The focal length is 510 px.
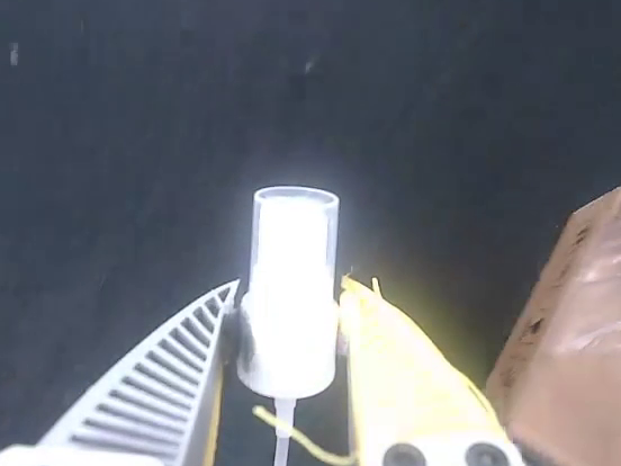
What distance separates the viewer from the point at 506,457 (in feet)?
0.26

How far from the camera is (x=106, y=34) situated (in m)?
0.35

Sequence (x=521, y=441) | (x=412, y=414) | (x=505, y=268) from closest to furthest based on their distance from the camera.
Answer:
1. (x=412, y=414)
2. (x=521, y=441)
3. (x=505, y=268)

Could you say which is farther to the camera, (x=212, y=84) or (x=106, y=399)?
(x=212, y=84)

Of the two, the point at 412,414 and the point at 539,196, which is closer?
the point at 412,414

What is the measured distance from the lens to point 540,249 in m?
0.33

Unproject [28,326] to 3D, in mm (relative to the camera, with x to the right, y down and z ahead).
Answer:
(-169, 56, 311)

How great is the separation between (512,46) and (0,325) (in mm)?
381

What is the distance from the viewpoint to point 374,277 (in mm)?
320

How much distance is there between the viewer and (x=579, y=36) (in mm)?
361

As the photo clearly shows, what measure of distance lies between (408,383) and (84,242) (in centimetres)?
27.8

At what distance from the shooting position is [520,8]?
0.36 metres

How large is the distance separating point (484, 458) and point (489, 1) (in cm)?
36.6

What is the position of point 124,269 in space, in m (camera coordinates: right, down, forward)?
(-0.116, 0.023, 0.319)

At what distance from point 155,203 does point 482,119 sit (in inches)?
8.79

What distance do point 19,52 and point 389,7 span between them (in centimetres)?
26.0

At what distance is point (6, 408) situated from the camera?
0.986ft

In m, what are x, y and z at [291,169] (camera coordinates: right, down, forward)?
(-0.012, -0.042, 0.334)

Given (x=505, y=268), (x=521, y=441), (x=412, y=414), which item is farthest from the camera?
(x=505, y=268)

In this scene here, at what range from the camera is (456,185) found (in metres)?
0.33

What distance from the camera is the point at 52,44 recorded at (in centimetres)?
35.3

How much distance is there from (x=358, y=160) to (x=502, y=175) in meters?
0.10

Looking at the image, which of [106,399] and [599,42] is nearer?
[106,399]
